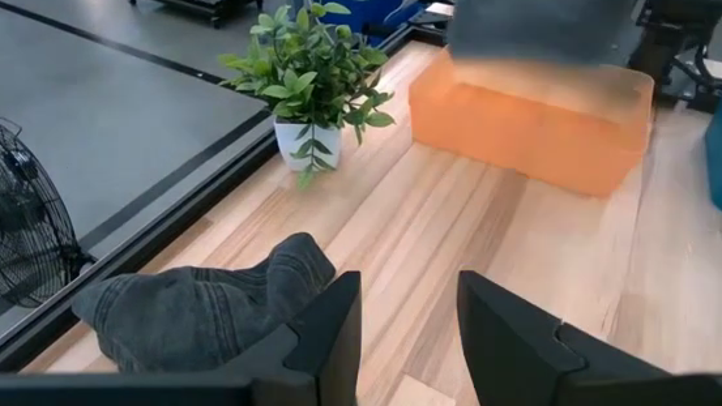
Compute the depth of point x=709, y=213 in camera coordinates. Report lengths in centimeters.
43 cm
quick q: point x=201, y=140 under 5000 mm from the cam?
yes
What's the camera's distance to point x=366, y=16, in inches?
106 in
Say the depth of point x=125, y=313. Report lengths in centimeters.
28 cm
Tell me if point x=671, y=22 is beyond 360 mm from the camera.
yes
